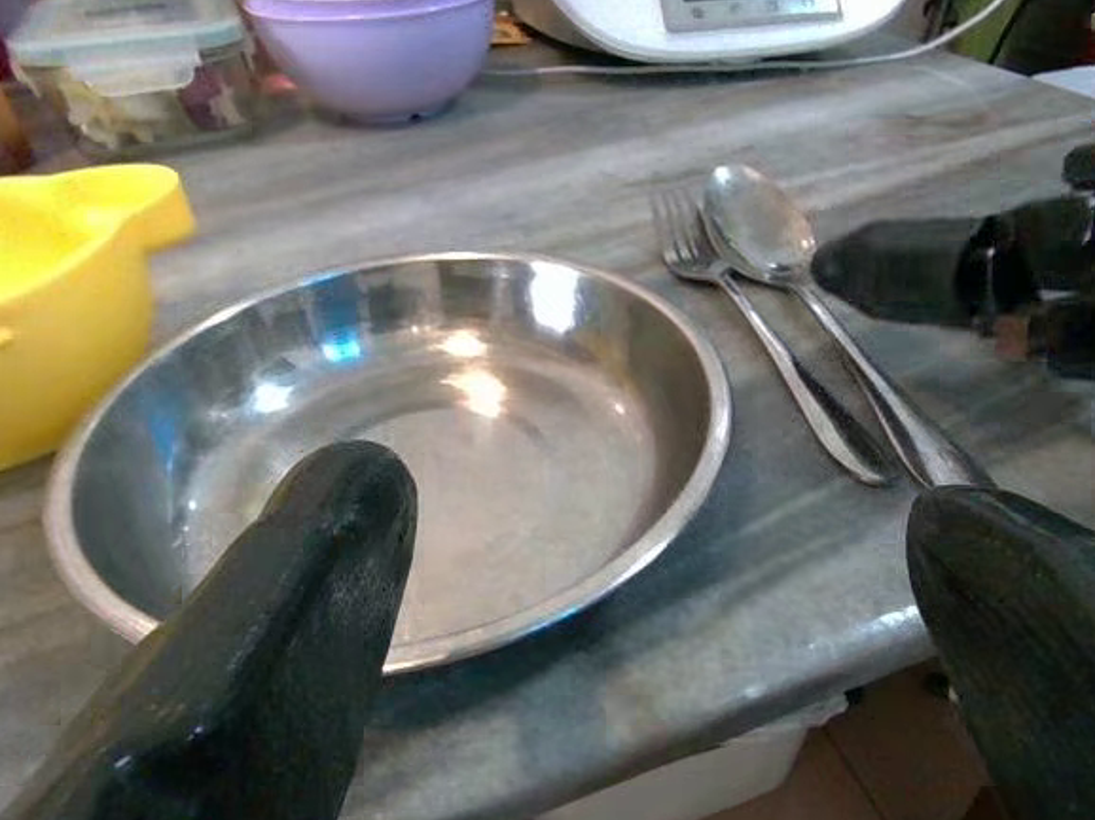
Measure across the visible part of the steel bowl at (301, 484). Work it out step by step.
Real size ≈ 15.8 cm
Opposite edges: (47, 535), (727, 399)
Apparent size = √((727 - 47)² + (535 - 399)²) = 693 px
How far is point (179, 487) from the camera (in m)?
0.193
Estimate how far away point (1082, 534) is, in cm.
7.7
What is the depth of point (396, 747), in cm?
15.7
